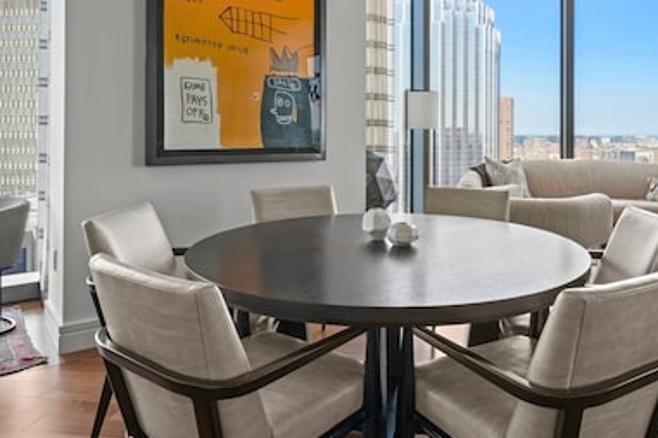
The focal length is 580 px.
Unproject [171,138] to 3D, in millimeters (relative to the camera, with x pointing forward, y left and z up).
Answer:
(3328, 863, 455)

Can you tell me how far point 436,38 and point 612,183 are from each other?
2.36m

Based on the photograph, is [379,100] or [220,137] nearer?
[220,137]

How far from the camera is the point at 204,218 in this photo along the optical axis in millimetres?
3538

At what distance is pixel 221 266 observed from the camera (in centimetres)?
182

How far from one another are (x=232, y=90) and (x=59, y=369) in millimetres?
1694

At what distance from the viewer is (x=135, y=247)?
2212 millimetres

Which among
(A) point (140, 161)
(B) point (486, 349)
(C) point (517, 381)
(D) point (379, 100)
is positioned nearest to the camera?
(C) point (517, 381)

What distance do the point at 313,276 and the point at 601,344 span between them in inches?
31.3

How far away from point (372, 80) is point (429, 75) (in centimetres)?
94

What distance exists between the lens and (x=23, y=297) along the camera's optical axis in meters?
4.12

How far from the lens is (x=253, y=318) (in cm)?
254

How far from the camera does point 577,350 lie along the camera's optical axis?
114cm

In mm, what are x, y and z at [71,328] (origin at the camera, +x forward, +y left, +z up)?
(3211, 1297, -545)

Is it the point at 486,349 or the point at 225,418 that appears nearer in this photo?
the point at 225,418

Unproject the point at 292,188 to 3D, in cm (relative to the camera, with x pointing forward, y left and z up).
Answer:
(315, 19, 17)

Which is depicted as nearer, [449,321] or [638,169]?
[449,321]

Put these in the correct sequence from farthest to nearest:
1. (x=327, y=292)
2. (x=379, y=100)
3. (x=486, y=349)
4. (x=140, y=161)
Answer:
(x=379, y=100) > (x=140, y=161) > (x=486, y=349) > (x=327, y=292)

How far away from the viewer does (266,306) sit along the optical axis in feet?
4.88

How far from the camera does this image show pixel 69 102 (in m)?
3.06

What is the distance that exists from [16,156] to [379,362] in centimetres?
332

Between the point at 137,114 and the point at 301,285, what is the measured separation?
2.04m

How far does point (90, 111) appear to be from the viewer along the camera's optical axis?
3118 millimetres
